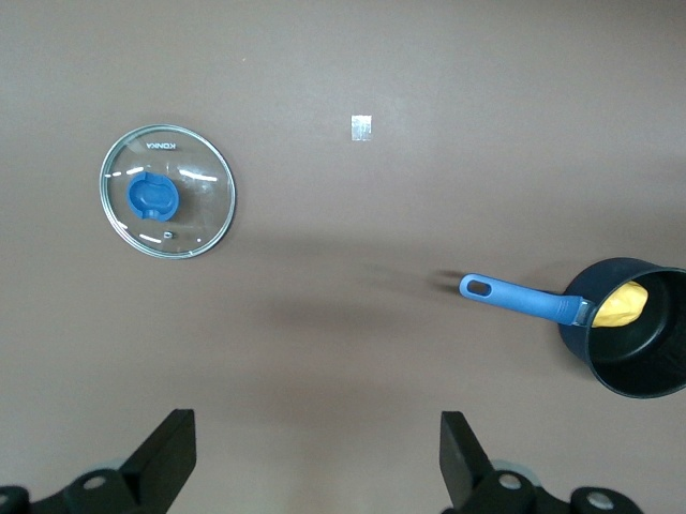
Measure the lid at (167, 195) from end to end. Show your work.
True size ~ 16.9 cm
Edge pixels: (167, 125), (167, 258)
Size in pixels = 258 - 125 = 133 px
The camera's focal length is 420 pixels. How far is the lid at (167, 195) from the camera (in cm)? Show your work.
Depth = focal length * true size / size in pixels = 420 * 16.9 / 133 = 53.4 cm
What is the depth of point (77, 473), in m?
0.63
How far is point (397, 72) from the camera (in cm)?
49.8
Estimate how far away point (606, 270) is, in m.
0.52
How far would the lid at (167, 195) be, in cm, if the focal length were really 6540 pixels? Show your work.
Depth = focal length * true size / size in pixels = 6540 * 16.9 / 133 = 831.0 cm
